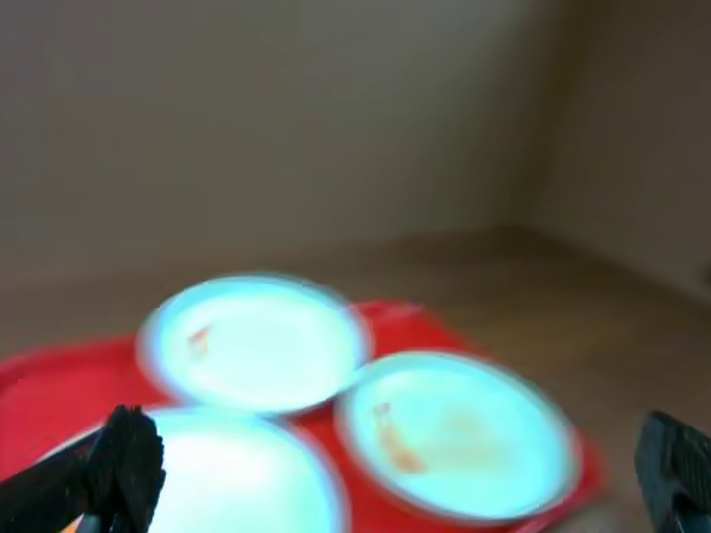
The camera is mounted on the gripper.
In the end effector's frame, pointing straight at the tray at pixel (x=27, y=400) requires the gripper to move down.
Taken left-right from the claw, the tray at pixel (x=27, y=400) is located 10.4 inches to the left.
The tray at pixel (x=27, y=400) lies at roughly 13.3 inches from the camera.
